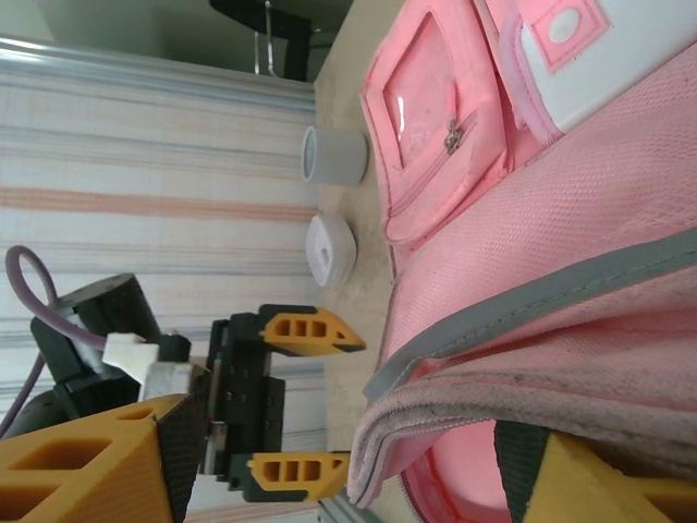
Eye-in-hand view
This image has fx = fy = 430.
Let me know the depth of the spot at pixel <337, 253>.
about 59 centimeters
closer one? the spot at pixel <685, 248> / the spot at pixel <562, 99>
the spot at pixel <685, 248>
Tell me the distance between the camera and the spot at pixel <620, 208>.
about 11 centimeters
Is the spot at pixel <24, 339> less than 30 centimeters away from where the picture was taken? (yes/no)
no
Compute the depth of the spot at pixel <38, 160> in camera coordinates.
about 69 centimeters
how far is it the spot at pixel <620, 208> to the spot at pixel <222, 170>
about 76 centimeters
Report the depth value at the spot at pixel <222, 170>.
about 79 centimeters
